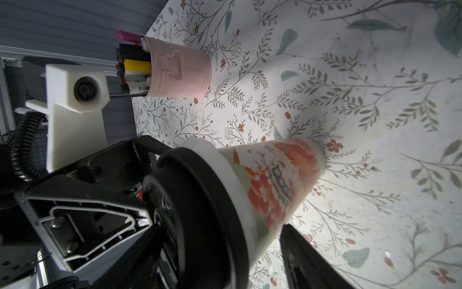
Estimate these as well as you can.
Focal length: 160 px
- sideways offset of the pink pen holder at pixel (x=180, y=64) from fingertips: left: 3.0 in
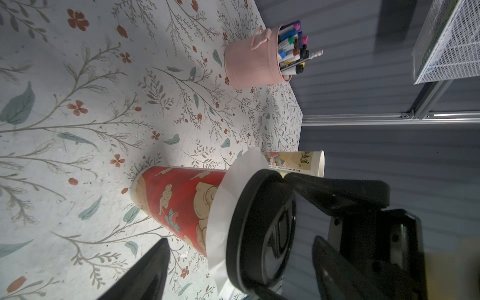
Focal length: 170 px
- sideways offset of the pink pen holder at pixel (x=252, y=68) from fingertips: right: 1.0 in
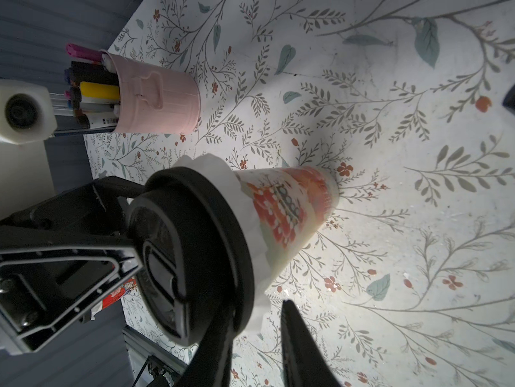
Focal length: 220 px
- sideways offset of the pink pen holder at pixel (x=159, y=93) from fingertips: left: 5.4 in
